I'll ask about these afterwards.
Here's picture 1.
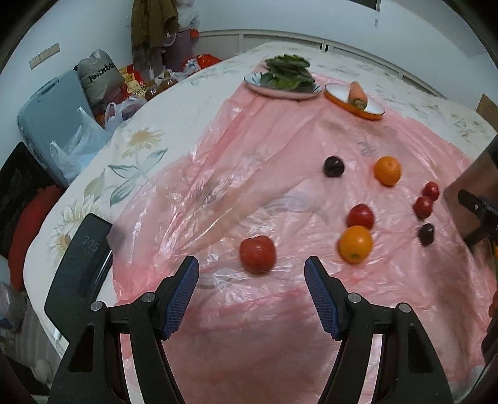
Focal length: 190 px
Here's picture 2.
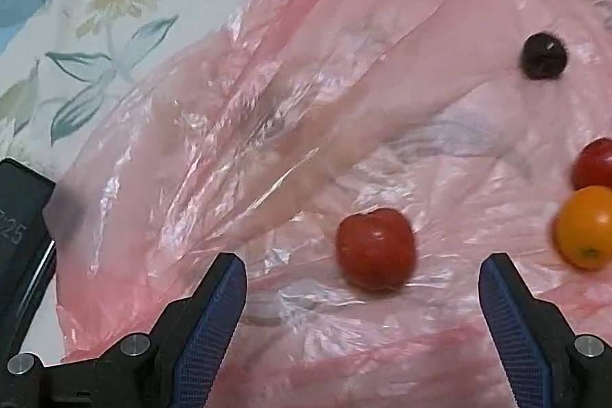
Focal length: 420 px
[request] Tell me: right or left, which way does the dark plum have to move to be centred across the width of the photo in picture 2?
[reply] Left.
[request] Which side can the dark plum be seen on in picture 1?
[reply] Right.
